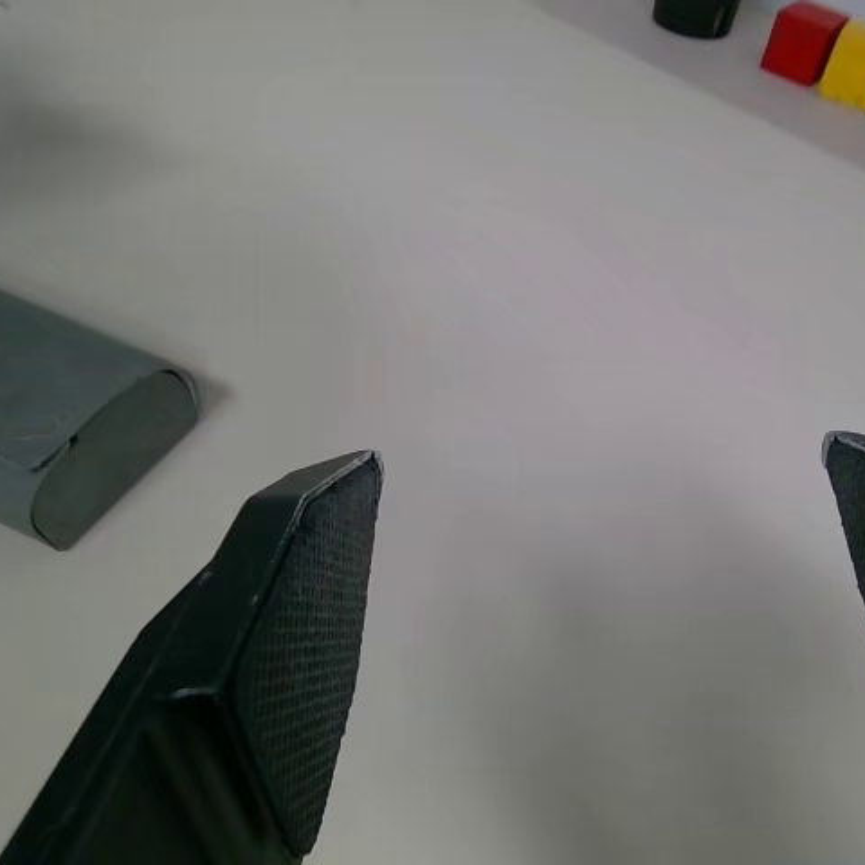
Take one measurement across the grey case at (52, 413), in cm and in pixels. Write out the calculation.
Physical span ≈ 6.4 cm
Endpoints: (4, 524), (91, 328)
Span in pixels = sqrt((91 - 4)^2 + (524 - 328)^2) = 214 px
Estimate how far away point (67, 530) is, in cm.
19.5
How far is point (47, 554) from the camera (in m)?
0.195
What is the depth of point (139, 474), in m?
0.214
